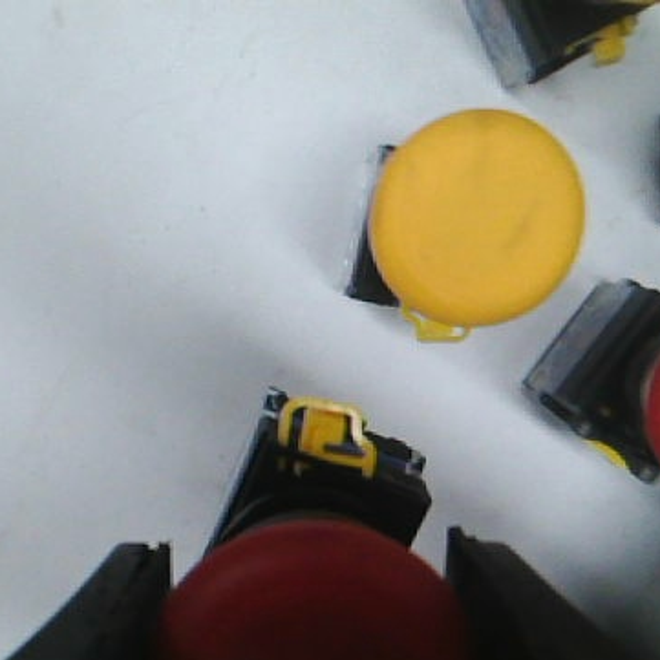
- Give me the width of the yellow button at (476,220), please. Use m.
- 0.038 m
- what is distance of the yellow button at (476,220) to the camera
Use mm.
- 157 mm
